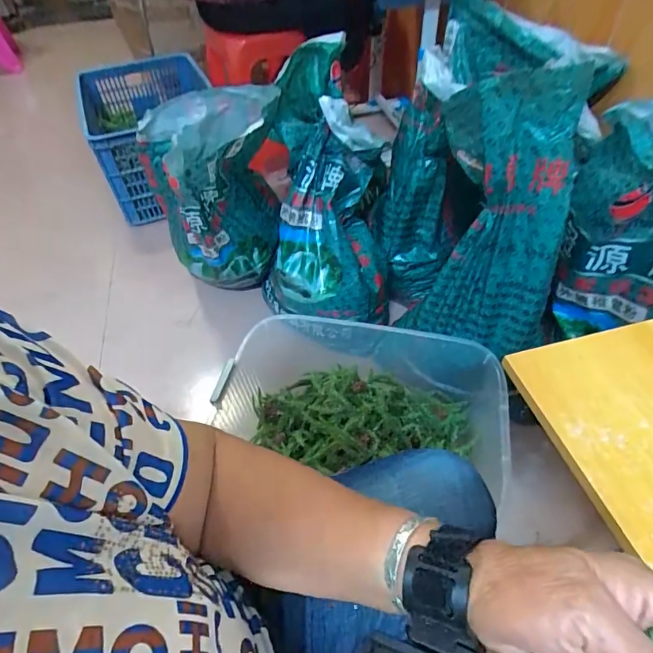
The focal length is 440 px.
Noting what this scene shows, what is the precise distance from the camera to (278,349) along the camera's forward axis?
44.18 inches

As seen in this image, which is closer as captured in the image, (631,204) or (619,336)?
(619,336)

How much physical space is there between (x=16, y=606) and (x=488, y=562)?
0.208m

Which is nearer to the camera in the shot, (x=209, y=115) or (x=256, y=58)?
(x=209, y=115)

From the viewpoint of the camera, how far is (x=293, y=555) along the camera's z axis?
0.929ft

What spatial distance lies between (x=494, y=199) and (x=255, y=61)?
3.483ft

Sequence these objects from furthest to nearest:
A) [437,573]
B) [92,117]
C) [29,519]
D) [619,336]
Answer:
[92,117], [619,336], [437,573], [29,519]

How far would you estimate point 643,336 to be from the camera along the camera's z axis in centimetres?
45.2

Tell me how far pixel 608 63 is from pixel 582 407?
758 millimetres

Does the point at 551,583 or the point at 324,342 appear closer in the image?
the point at 551,583

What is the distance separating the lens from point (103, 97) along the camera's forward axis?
63.15 inches

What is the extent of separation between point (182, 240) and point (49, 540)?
919 mm

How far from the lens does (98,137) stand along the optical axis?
4.143 ft

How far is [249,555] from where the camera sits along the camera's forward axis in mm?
290

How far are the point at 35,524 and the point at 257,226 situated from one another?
90.9 cm

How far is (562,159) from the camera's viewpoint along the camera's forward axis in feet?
1.900

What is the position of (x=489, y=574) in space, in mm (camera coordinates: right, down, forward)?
(82, 125, 220)

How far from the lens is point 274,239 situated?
1060 mm

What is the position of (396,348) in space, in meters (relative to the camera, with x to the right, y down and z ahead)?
(0.157, 0.049, 0.986)

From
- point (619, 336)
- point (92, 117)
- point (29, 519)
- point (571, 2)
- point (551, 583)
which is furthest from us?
point (92, 117)

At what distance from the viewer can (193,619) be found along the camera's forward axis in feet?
0.728

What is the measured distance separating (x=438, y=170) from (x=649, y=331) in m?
0.515

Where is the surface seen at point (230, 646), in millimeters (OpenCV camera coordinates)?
(-57, 191, 262)
